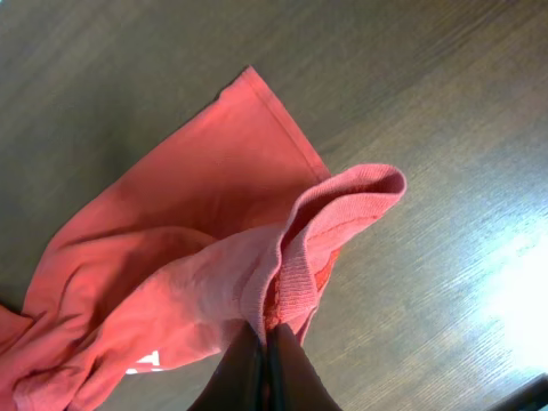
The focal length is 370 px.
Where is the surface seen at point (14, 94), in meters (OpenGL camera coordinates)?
(-0.334, 0.143, -0.463)

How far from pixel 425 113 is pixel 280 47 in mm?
173

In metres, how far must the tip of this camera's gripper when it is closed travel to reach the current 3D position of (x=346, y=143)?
0.33

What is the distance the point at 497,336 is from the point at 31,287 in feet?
1.75

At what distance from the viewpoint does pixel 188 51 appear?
428mm

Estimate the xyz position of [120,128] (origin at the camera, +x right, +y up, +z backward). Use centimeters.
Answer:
(-18.5, 9.3, -44.1)

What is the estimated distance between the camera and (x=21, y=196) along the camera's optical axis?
1.513ft

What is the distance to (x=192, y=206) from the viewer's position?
1.392 ft

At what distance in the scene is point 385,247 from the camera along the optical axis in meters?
0.40

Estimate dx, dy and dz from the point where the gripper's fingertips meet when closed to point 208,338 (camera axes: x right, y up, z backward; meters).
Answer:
(-0.068, -0.108, -0.301)

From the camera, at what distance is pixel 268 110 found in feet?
1.36

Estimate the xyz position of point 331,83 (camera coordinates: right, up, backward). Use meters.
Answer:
(0.063, 0.132, -0.404)

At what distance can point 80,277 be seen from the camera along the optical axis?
42.8 centimetres

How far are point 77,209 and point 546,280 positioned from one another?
0.53 meters

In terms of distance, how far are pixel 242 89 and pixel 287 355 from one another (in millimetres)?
383

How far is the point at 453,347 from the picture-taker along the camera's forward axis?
38.6 cm

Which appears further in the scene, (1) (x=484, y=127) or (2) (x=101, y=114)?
(2) (x=101, y=114)

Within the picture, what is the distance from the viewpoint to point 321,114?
0.41 metres

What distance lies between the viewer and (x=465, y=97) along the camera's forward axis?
15.13 inches

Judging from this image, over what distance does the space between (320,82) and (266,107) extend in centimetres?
6.5

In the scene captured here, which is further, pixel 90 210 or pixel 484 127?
pixel 90 210

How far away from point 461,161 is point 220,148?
25.7 cm

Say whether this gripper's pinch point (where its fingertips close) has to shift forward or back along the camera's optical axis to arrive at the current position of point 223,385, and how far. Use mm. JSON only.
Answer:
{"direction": "back", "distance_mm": 34}

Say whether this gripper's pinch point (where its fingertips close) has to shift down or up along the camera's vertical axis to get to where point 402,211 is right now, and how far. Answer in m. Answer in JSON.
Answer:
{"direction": "up", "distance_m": 0.028}
